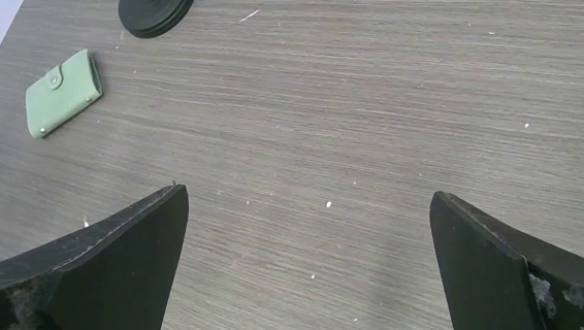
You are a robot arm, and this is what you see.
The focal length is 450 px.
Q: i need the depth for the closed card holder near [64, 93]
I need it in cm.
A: 55.8 cm
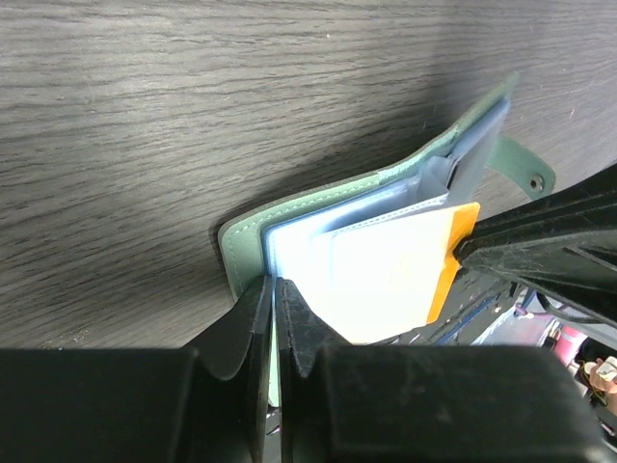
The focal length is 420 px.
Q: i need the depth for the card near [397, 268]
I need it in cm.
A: 16.2 cm
